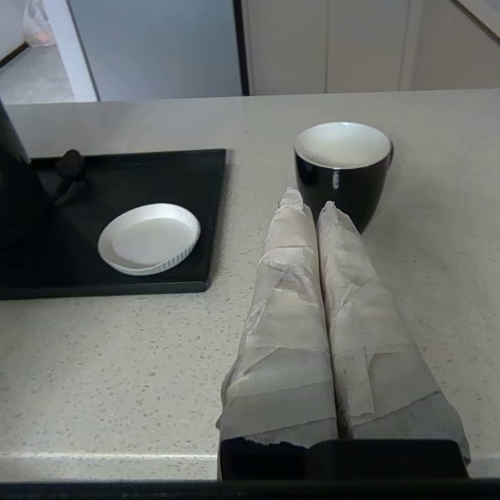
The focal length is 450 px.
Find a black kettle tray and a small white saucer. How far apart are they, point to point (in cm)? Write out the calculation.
Black kettle tray: at (50, 266), depth ~ 42.2 cm
Small white saucer: at (149, 238), depth ~ 44.1 cm
Gap across the image ~ 9.3 cm
Depth gap = 44.1 - 42.2 = 1.9 cm
Distance = sqrt(gap across the image**2 + depth gap**2) = sqrt(9.3**2 + 1.9**2) = 9.5 cm
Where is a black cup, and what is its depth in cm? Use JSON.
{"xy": [344, 151], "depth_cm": 44.2}
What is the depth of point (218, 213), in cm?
47.8
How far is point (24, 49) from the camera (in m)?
3.818
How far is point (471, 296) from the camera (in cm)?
39.1
